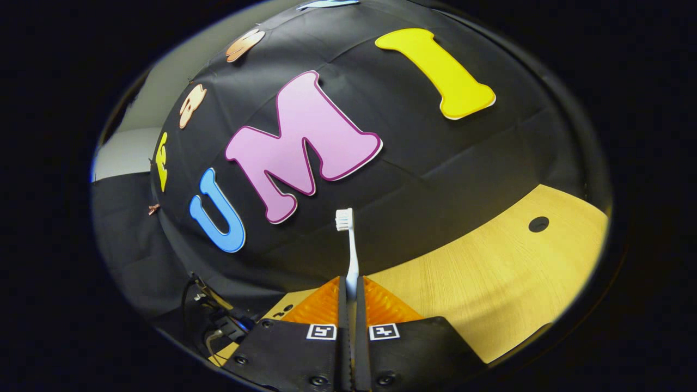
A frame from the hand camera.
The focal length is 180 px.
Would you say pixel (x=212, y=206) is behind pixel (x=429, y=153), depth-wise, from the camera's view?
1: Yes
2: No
1

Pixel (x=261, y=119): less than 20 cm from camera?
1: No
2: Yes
1

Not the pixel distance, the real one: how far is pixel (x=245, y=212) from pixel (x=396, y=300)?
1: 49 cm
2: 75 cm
1

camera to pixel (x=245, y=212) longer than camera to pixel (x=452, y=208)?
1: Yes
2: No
1

